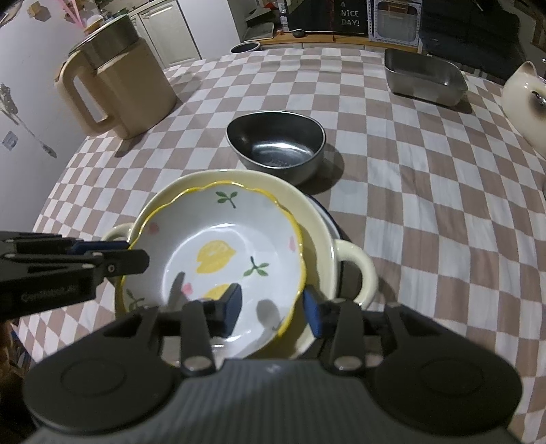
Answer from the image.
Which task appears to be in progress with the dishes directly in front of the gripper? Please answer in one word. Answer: Stacking
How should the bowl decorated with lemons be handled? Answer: It should be gripped gently but securely by its rim and set down slowly to avoid chipping it.
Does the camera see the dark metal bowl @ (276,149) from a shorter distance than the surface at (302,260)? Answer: no
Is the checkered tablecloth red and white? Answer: No, the tablecloth has a muted brown or grey and white check.
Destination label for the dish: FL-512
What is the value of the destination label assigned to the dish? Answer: The destination label is FL-512.
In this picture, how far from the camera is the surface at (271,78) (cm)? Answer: The camera is 39.0 cm from the surface at (271,78).
